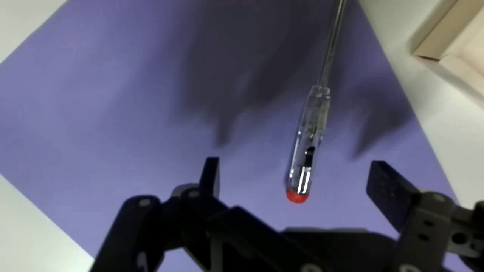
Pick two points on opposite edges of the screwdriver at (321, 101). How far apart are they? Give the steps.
Physical span ≈ 1.4 cm
Edges: (307, 98), (329, 103)
Span in pixels = √((329 - 307)² + (103 - 98)²) = 23 px
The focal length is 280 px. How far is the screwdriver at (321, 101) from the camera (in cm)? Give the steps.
Depth = focal length · physical span / span in pixels = 280 · 1.4 / 23 = 17.0 cm
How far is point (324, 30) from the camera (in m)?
0.159
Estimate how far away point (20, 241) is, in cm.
22.4
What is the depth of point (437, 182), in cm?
19.2
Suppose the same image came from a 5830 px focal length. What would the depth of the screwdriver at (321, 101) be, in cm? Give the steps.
Depth = focal length · physical span / span in pixels = 5830 · 1.4 / 23 = 354.9 cm
